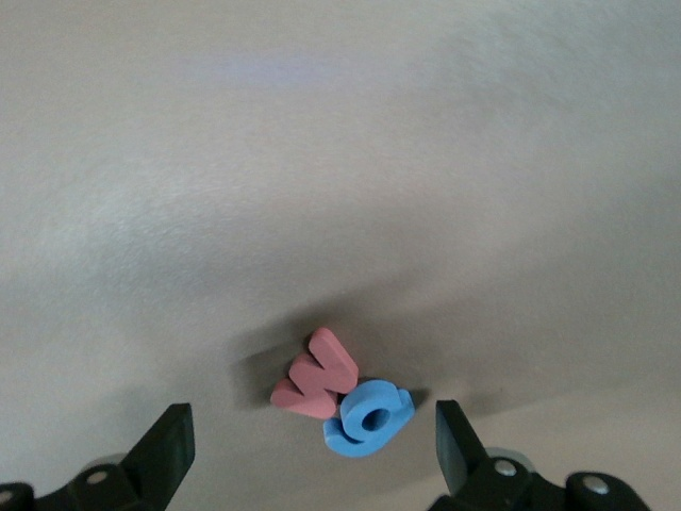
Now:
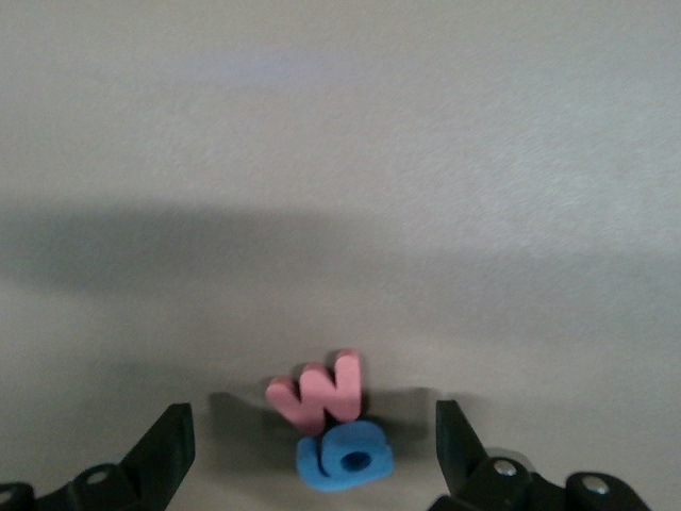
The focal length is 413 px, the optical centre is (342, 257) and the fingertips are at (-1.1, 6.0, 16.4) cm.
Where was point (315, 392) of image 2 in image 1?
[310, 380]
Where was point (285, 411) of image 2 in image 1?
[295, 408]
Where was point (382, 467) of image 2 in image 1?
[403, 416]
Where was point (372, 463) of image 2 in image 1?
[392, 416]
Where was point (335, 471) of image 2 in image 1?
[360, 435]
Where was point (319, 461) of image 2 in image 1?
[343, 433]
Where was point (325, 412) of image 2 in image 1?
[328, 392]
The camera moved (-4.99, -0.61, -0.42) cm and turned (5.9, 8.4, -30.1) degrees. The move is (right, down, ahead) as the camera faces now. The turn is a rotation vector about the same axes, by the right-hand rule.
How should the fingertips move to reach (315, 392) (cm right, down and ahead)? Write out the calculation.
Same point in image 1: (310, 380)
Lens distortion: small
Corrected for the turn = (310, 380) rotated by (-5.9, -8.4, 30.1) degrees = (175, 379)
Parallax in x = 175 − 315 = -140 px
Pixels from centre = 175 − 342 = -167 px
Depth = (focal length × move right − pixels from centre × move ahead) / parallax = (413 × (-4.99) − (-167) × (-0.42)) / (-140) = (-2060.87 − 70.14) / (-140) = -2131.01 / (-140) = 15.2 cm
Right of the camera = (x − centre x) × depth / focal length = (315 − 342) × 15.2 / 413 = -1.0 cm
Down from the camera = (y − centre y) × depth / focal length = (392 − 257) × 15.2 / 413 = 5.0 cm
Offset = (right, down, depth) − fingertips = (-1.0, 5.0, 15.2) − (-1.1, 6.0, 16.4) = (0.1, -1.0, -1.2) cm
Between the fingers? maybe
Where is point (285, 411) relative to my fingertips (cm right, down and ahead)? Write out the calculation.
Same point in image 1: (295, 408)
Lens distortion: small
Corrected for the turn = (295, 408) rotated by (-5.9, -8.4, 30.1) degrees = (144, 399)
Parallax in x = 144 − 285 = -141 px
Pixels from centre = 144 − 342 = -198 px
Depth = (focal length × move right − pixels from centre × move ahead) / parallax = (413 × (-4.99) − (-198) × (-0.42)) / (-141) = (-2060.87 − 83.16) / (-141) = -2144.03 / (-141) = 15.2 cm
Right of the camera = (x − centre x) × depth / focal length = (285 − 342) × 15.2 / 413 = -2.1 cm
Down from the camera = (y − centre y) × depth / focal length = (411 − 257) × 15.2 / 413 = 5.7 cm
Offset = (right, down, depth) − fingertips = (-2.1, 5.7, 15.2) − (-1.1, 6.0, 16.4) = (-1.0, -0.3, -1.2) cm
Between the fingers? yes
